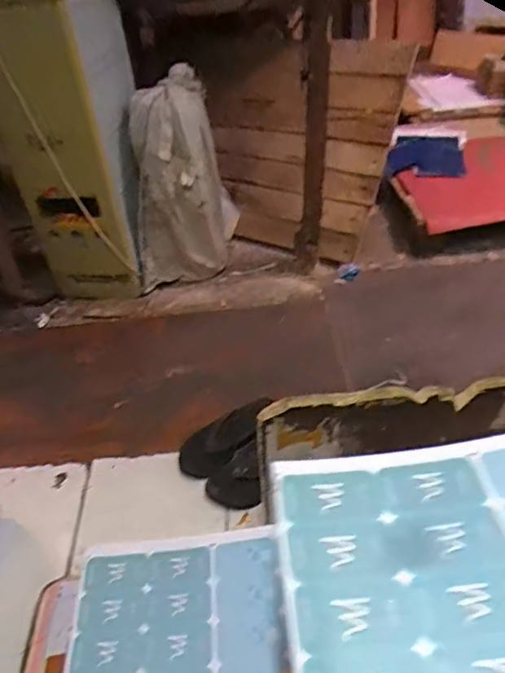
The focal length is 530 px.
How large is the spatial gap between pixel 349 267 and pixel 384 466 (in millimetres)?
1216

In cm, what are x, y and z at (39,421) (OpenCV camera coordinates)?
(-57.0, 22.8, 142.4)

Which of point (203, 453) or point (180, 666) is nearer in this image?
point (180, 666)

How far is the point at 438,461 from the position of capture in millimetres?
529

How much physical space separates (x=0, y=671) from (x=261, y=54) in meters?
1.737

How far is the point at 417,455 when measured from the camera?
538mm

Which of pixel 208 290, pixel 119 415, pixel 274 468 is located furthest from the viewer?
pixel 208 290

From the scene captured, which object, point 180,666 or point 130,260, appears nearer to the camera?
point 180,666

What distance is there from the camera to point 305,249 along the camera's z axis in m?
1.667

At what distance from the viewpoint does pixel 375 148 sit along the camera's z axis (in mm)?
1630

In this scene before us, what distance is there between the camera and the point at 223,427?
45.54 inches

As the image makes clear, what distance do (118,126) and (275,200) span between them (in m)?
0.553

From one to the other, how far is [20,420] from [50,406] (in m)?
0.092

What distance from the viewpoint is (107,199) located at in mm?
1486

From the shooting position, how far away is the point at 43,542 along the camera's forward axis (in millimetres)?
1041

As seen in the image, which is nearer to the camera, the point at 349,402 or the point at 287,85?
the point at 349,402

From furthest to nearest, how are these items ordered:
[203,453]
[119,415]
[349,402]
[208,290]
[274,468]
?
1. [208,290]
2. [119,415]
3. [203,453]
4. [349,402]
5. [274,468]

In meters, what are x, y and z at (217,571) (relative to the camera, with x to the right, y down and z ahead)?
(-0.053, 0.350, 0.793)

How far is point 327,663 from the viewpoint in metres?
0.398

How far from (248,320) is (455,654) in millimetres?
1200

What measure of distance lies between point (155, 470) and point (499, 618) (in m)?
0.848

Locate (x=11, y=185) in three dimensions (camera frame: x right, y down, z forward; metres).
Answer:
(-0.752, -0.472, 1.661)

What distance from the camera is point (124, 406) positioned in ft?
4.409
